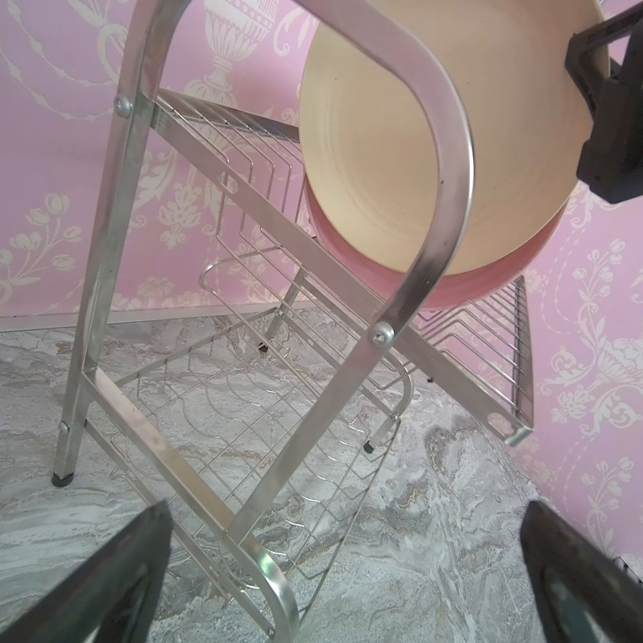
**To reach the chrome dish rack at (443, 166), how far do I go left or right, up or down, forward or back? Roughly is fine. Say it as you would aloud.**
right by thirty-three millimetres, then up by seventy-five millimetres, then forward by sixty-eight millimetres

